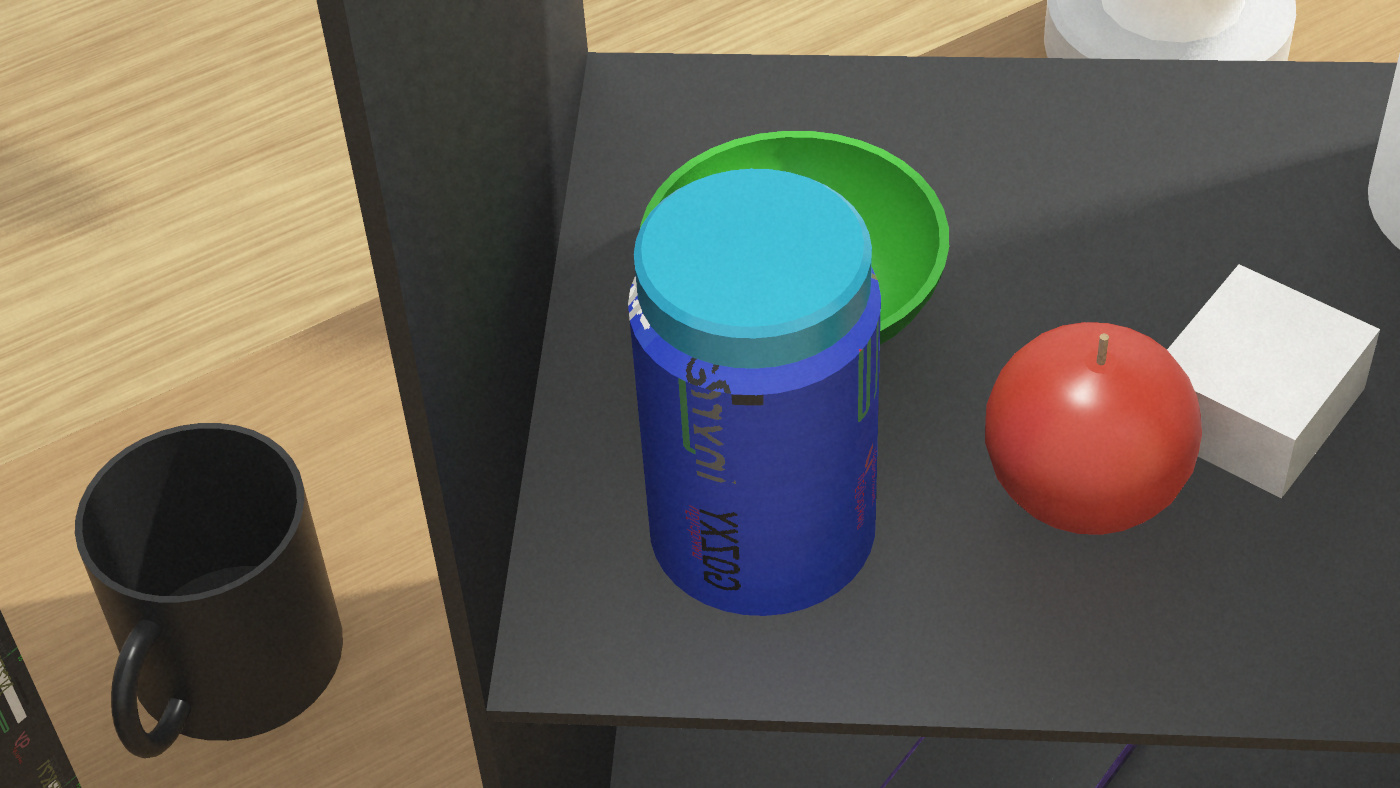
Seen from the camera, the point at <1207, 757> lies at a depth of 36.9 inches.
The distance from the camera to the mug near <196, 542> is 39.6 inches.
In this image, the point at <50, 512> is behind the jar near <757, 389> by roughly 18.9 inches.
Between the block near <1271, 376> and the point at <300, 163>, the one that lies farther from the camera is the point at <300, 163>.
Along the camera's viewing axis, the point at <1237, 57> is 46.2 inches out.
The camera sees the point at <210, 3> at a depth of 90.9 inches.
